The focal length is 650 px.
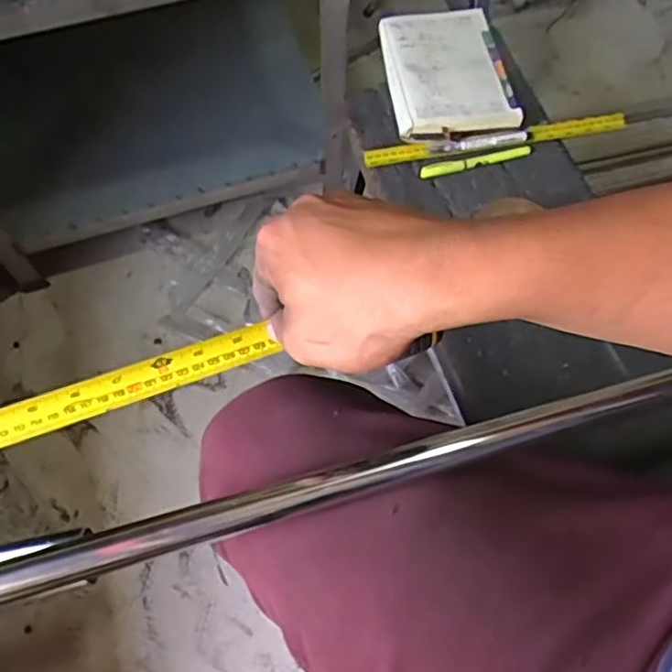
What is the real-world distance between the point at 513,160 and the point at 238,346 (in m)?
0.523

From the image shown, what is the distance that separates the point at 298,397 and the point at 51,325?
0.853m

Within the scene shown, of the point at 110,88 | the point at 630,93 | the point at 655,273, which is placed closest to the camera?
the point at 655,273

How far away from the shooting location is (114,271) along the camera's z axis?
118.3cm

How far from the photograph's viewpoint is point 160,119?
3.857 feet

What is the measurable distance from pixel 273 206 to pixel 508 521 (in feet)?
3.066

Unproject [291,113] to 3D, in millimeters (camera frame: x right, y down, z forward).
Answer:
(-82, -412, 1208)

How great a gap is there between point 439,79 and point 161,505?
2.487 feet

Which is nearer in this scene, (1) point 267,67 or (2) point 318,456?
(2) point 318,456

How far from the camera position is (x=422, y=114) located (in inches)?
31.63

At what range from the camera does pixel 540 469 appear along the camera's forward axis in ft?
1.574

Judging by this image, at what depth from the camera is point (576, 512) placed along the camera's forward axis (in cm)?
45.0

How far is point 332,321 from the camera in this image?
321 mm

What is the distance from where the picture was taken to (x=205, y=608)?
96.8cm

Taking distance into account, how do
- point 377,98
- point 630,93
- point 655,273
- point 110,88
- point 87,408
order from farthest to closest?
point 630,93 > point 110,88 > point 377,98 > point 87,408 > point 655,273

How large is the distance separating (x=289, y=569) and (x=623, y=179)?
1091 millimetres

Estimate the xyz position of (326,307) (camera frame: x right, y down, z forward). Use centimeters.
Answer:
(-0.5, -1.4, 32.0)

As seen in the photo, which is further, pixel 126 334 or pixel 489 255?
pixel 126 334

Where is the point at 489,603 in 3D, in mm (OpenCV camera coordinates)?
(93, 163, 397)

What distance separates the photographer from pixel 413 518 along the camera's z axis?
1.367ft

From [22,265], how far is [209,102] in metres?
0.432

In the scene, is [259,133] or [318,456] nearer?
[318,456]

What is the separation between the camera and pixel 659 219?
0.295m
